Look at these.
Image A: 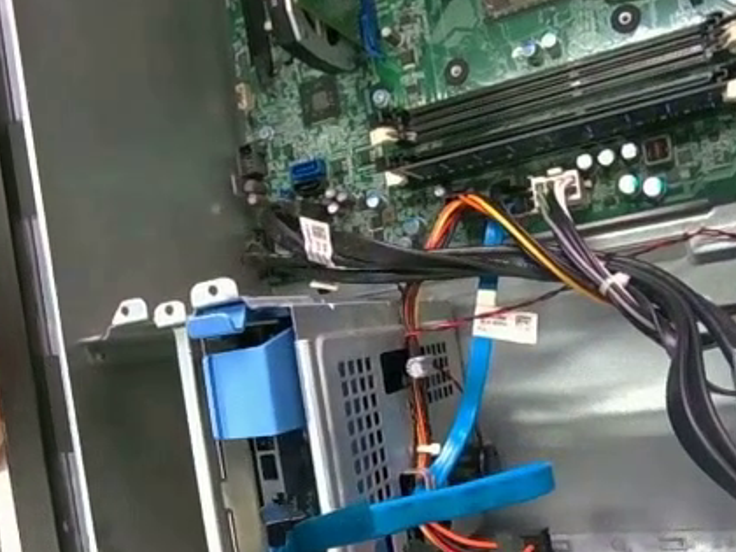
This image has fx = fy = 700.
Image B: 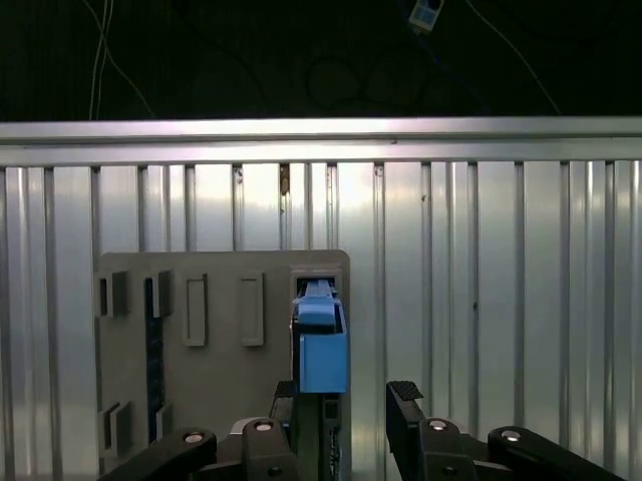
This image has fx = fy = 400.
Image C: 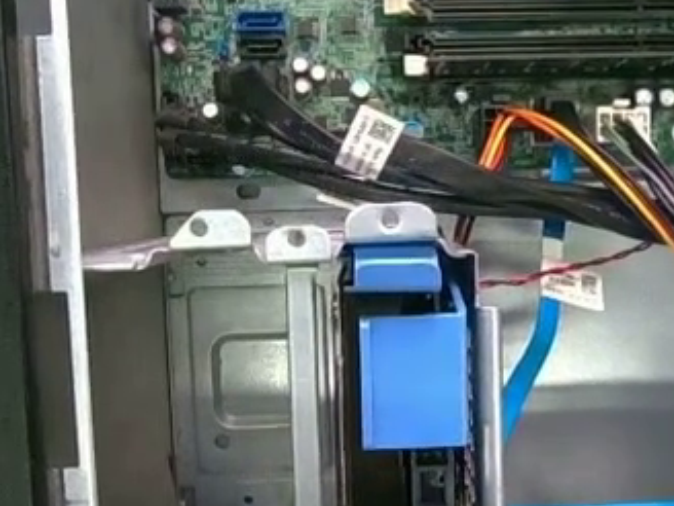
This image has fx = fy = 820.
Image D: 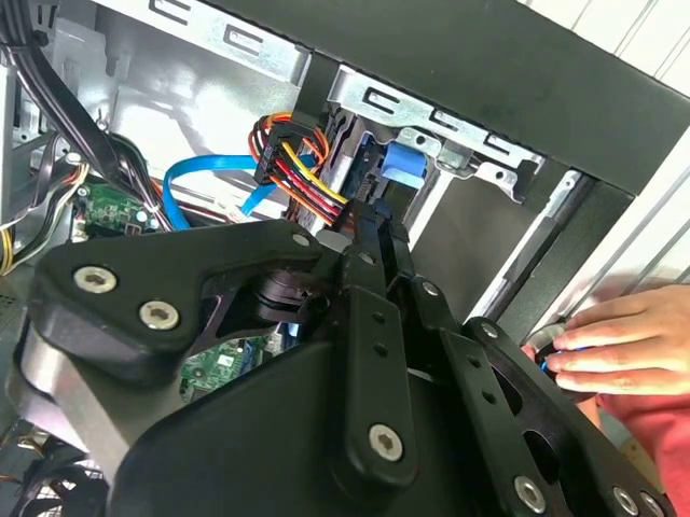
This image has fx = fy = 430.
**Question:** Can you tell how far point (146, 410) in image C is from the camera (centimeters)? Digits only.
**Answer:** 28.0

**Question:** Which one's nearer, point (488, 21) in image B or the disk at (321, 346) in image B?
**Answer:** disk at (321, 346) in image B

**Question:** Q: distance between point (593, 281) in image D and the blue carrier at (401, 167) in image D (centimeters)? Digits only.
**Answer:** 32.8

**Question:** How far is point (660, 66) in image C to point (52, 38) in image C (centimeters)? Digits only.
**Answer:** 21.7

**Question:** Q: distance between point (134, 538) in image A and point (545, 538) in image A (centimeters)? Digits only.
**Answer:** 14.7

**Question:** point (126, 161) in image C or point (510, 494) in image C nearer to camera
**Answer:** point (126, 161) in image C

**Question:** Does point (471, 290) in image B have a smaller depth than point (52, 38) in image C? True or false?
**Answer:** False.

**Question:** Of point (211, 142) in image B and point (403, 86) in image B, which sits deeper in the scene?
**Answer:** point (403, 86) in image B

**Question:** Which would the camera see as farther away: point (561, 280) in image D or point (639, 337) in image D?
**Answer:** point (639, 337) in image D

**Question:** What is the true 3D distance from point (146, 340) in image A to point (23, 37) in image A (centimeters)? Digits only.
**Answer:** 11.3

